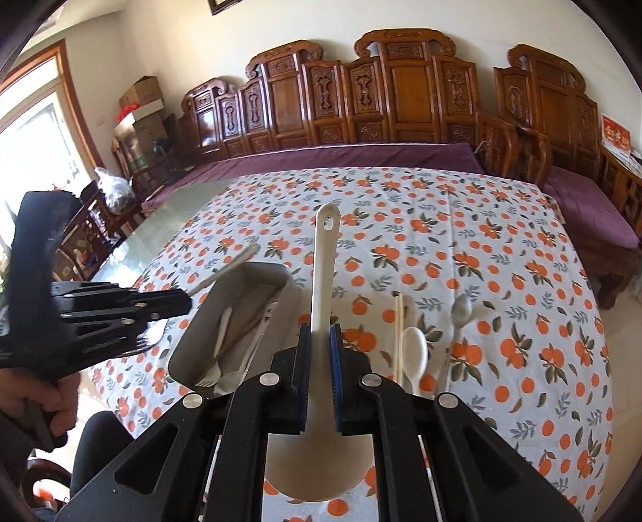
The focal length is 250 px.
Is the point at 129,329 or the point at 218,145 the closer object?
the point at 129,329

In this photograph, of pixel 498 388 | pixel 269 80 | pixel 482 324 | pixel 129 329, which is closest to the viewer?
pixel 129 329

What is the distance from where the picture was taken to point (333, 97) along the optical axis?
109.9 cm

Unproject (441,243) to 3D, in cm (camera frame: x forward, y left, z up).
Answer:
(39.0, -21.2, 4.7)

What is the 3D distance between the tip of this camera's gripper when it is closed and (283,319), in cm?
19.8

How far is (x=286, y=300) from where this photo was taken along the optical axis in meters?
0.32

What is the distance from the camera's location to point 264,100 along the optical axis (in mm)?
1241

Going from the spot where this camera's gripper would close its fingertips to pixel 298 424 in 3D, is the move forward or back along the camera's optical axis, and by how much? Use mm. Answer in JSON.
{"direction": "back", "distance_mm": 64}

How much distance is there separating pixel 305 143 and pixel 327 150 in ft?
0.74

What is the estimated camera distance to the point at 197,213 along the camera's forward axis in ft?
2.31

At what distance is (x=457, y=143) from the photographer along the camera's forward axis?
958mm

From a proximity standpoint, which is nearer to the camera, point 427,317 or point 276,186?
point 427,317

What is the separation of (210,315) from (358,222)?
32.1 centimetres

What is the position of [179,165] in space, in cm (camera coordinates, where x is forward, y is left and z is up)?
(164.4, 113.5, 85.9)

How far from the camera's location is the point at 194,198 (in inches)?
32.11

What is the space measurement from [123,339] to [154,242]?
2.260 feet

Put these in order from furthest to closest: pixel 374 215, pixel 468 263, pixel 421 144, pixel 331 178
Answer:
pixel 421 144
pixel 331 178
pixel 374 215
pixel 468 263

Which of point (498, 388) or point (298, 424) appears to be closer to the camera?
point (298, 424)

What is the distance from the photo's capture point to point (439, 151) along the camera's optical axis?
0.93 m

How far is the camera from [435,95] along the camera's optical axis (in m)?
0.89

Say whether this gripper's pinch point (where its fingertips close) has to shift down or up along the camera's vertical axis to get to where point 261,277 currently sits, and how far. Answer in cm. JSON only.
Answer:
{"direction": "up", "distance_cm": 2.7}

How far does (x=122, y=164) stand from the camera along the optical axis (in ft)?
4.63

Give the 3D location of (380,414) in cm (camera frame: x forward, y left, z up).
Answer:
(6.3, -1.8, -4.3)

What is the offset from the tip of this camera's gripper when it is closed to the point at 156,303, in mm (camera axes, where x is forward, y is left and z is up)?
(28, 125, 12)

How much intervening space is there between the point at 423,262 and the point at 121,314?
387 mm

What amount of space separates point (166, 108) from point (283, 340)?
2.33 meters

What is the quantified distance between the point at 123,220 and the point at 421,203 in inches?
77.50
